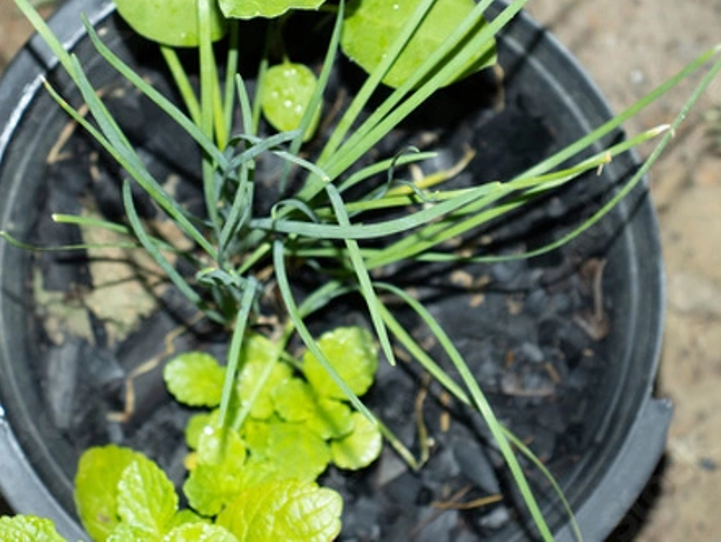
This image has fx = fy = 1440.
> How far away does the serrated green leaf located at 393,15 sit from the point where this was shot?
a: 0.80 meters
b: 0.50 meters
b: 0.50 meters
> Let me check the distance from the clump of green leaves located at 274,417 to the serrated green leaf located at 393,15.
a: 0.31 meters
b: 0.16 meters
b: 0.16 meters
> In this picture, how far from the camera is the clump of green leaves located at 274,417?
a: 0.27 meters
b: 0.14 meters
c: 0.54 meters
c: 0.54 meters
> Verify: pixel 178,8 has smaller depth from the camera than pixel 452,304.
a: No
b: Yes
b: Yes
